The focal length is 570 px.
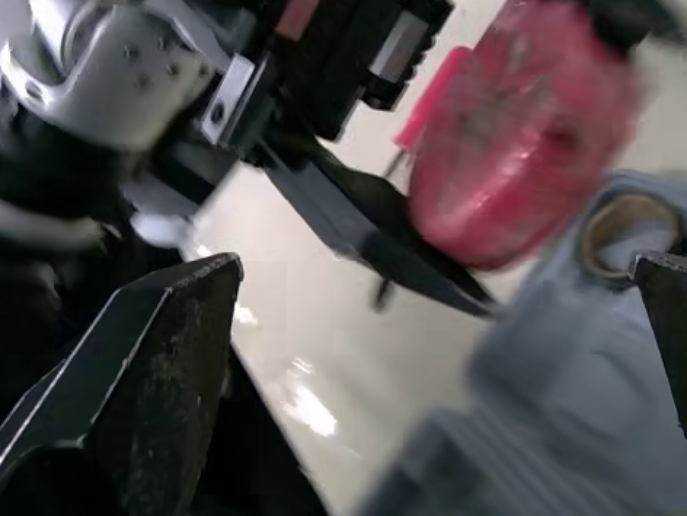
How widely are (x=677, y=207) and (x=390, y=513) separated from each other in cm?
16.8

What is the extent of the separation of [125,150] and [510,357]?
0.575 ft

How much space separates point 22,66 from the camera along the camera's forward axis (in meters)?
0.209

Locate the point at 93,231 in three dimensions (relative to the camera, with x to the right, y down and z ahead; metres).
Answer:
(-0.110, -0.012, 0.261)

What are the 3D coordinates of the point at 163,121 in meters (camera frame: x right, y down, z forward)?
(-0.069, -0.052, 0.225)

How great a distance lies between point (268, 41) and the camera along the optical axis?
137 millimetres

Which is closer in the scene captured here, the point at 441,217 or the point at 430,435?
the point at 441,217

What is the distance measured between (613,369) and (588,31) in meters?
0.134

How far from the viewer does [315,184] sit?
141 millimetres

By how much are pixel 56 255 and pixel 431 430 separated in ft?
0.586

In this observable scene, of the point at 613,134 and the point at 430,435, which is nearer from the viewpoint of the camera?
the point at 613,134

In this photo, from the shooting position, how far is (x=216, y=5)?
0.436ft

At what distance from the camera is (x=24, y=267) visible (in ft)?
0.854

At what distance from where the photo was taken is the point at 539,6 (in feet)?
0.379

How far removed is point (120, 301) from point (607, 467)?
0.560 ft

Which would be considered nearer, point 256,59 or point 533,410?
point 256,59

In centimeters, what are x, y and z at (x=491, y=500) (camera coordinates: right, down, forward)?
(5.4, 8.9, 20.9)

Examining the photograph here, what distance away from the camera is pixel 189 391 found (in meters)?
0.078

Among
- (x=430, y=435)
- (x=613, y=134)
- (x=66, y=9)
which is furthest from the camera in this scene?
(x=430, y=435)

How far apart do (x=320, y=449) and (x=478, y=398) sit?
118 mm

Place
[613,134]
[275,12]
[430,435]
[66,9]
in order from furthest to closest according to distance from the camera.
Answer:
1. [430,435]
2. [66,9]
3. [275,12]
4. [613,134]

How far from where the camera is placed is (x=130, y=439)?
0.207ft

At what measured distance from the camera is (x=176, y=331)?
0.243ft
